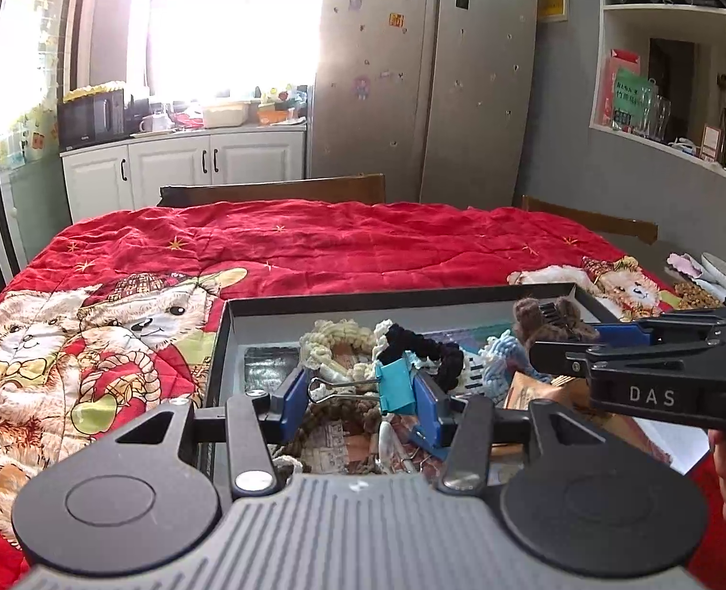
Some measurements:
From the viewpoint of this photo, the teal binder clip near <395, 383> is 150 mm away.
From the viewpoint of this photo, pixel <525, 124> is 1309 mm away.
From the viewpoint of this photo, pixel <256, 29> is 1546 mm away.
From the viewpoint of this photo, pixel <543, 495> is 52 mm away.
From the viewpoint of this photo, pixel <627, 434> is 187 mm away.
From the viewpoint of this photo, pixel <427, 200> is 1412 mm away.
